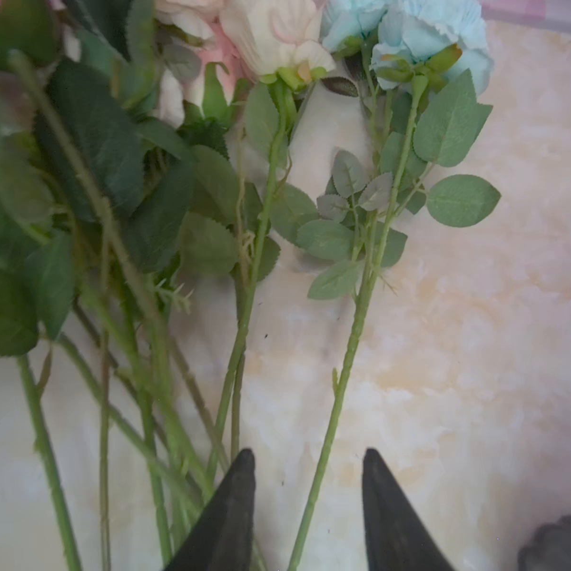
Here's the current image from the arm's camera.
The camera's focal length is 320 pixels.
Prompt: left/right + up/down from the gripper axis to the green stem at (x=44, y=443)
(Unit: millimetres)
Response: Left: 124 millimetres / down: 44 millimetres.

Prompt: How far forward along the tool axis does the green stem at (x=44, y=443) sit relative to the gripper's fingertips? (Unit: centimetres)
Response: 4 centimetres.

